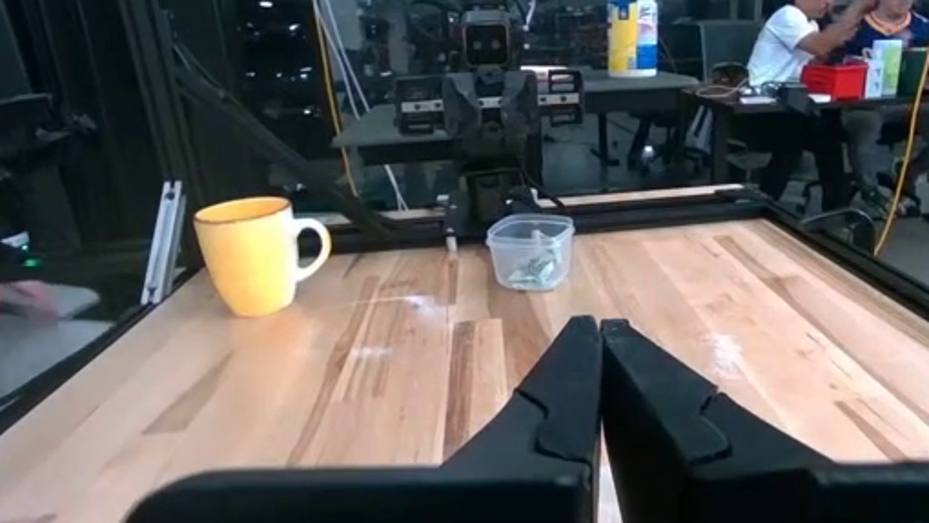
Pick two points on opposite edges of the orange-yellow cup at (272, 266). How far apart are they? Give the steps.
Real size ≈ 11.9 cm
Opposite edges: (252, 197), (284, 307)
Size in the image = √((284 - 252)² + (307 - 197)²) = 115 px
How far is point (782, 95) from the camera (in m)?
2.272
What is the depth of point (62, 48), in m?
1.648
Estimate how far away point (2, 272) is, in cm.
69.7
